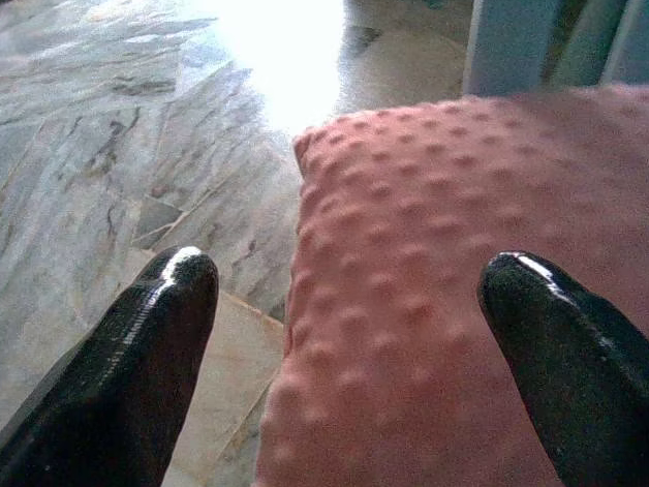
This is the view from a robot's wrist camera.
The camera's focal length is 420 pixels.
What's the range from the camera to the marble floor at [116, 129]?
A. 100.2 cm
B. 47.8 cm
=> A.
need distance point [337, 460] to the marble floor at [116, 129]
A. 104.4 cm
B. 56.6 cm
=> A.
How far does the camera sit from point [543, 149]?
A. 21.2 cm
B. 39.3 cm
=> A.
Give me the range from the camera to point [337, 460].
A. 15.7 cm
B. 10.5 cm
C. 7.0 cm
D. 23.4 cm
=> A.
